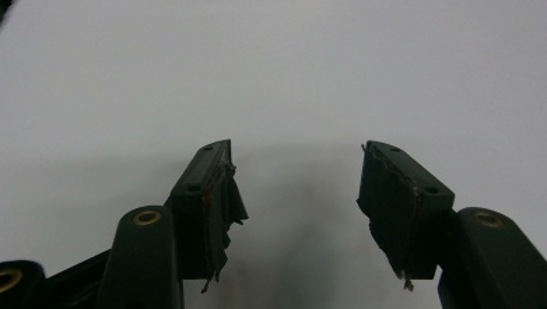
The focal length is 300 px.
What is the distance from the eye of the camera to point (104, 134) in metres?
0.163

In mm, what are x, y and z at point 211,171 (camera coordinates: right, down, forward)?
(-18, 5, 86)

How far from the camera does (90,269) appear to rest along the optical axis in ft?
0.209

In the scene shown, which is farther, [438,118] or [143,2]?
[143,2]

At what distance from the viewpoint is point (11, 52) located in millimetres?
183

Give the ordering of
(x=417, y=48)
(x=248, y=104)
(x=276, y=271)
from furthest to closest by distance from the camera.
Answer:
1. (x=417, y=48)
2. (x=248, y=104)
3. (x=276, y=271)

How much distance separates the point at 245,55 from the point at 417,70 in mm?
109

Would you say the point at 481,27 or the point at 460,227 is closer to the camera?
the point at 460,227

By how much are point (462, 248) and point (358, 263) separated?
3.36 inches

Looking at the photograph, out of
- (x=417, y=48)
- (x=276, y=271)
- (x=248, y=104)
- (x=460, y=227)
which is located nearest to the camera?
(x=460, y=227)

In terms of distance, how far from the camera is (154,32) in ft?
0.635

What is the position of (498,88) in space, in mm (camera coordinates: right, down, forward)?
(139, -41, 189)

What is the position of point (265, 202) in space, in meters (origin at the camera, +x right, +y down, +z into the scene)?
(-0.004, 0.024, 0.153)

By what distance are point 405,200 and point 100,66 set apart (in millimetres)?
185

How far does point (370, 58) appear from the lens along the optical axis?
194 mm

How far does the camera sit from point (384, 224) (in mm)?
90

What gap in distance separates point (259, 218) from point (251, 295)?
0.035 metres

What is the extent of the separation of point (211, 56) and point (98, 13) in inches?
3.39

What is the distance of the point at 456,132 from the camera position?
17.4cm

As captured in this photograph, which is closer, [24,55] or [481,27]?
[24,55]

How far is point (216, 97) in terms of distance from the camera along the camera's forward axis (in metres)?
0.176

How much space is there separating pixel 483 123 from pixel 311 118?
101mm

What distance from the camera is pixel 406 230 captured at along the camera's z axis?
0.255 ft
